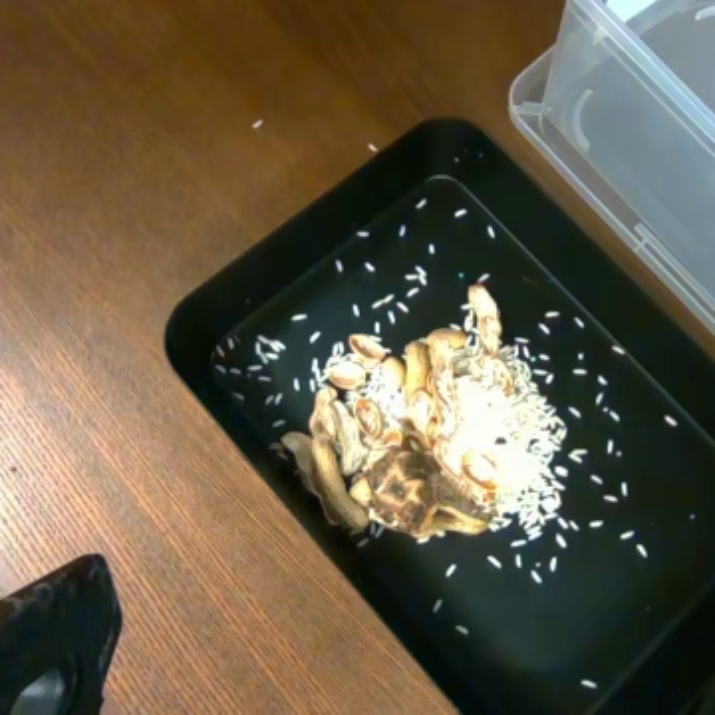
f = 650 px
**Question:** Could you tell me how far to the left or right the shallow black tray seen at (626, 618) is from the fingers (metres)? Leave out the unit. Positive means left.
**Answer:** -0.091

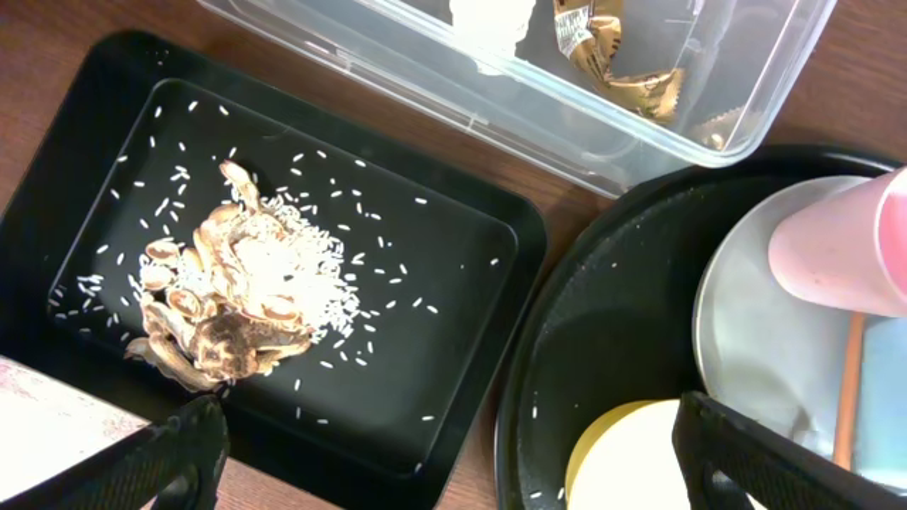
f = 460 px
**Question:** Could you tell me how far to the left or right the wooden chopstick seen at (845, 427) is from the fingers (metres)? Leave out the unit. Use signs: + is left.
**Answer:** -0.242

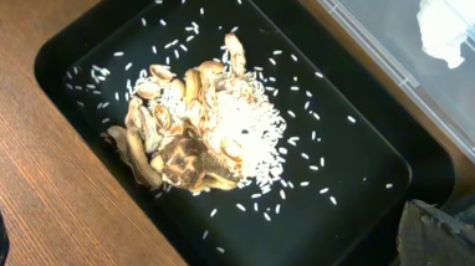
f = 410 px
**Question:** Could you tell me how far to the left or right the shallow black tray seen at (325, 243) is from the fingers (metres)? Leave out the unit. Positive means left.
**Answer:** -0.091

